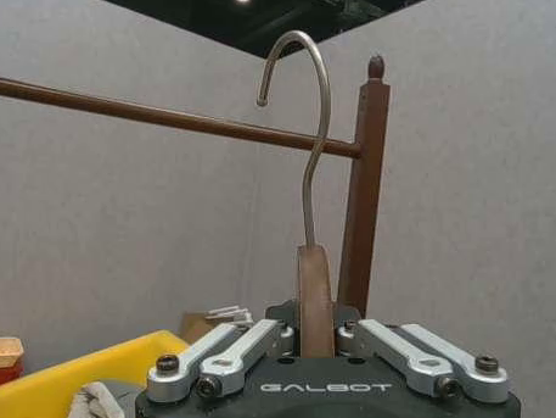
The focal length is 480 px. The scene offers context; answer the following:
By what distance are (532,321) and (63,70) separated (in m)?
2.023

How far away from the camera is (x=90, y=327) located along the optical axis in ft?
7.152

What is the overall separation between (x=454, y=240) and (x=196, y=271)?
4.549 ft

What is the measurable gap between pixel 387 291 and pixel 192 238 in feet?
3.785

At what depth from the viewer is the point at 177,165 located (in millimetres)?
2365

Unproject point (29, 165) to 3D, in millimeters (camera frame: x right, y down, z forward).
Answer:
(-1050, -186, 2030)

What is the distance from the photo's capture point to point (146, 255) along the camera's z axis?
2303mm

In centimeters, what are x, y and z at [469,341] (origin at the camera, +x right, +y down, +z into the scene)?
(55.7, 38.7, 137.7)

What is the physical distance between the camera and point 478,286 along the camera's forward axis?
1.385 meters

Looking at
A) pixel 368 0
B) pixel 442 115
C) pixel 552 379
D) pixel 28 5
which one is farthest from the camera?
pixel 368 0

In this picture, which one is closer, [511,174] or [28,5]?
[511,174]

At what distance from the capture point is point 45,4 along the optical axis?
203.0 cm

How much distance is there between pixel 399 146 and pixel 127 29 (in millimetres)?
1404

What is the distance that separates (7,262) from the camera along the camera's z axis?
6.582ft

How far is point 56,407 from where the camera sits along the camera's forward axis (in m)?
1.821

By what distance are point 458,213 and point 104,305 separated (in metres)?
1.607

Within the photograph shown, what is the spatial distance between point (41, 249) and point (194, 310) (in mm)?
775

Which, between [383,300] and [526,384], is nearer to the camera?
[526,384]

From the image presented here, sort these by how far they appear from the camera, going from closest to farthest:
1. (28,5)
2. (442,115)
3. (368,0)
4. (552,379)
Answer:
1. (552,379)
2. (442,115)
3. (28,5)
4. (368,0)

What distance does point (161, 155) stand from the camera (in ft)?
7.607

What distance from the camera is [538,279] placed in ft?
4.173

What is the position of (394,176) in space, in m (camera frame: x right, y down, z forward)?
(0.401, -0.113, 1.631)
